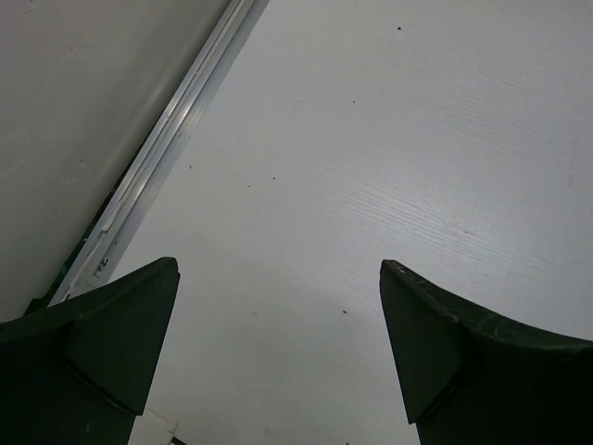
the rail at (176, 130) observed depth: 433 millimetres
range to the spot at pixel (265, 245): 367 millimetres
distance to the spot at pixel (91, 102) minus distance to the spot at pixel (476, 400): 305 millimetres
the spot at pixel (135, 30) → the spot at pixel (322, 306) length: 350 millimetres
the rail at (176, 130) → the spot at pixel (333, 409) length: 347 millimetres
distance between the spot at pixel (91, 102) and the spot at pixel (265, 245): 236 millimetres
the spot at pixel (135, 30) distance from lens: 386 millimetres
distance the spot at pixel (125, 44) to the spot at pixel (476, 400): 438 millimetres
